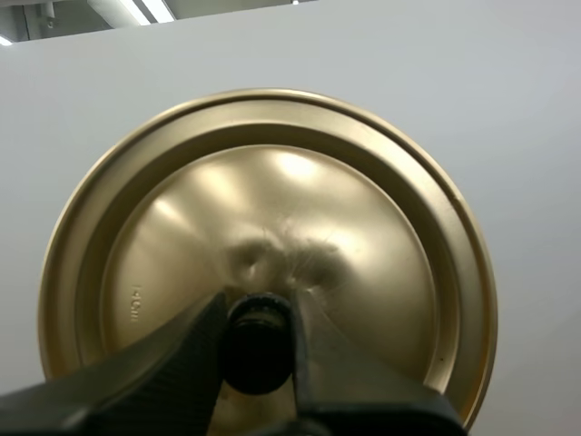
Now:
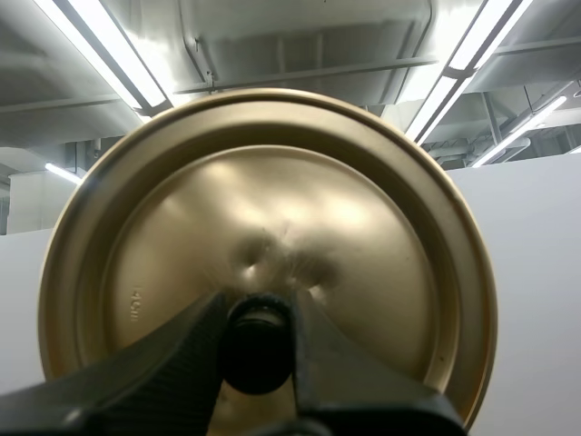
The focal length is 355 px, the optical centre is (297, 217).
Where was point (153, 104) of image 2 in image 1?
out of view
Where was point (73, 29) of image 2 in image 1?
out of view
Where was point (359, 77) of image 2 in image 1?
out of view
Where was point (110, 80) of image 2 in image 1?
out of view
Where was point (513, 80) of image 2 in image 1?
out of view
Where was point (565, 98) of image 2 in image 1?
out of view
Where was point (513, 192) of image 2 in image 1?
[556, 19]
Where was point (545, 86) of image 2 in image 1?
out of view
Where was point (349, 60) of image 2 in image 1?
out of view
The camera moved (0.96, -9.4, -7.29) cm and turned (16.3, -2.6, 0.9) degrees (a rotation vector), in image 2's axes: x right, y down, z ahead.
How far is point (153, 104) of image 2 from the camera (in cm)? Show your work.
Match in image 1: out of view, so can't triangulate
Estimated depth ≈ 234.1 cm
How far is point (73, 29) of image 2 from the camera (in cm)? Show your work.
Match in image 1: out of view, so can't triangulate
Estimated depth ≈ 165.4 cm
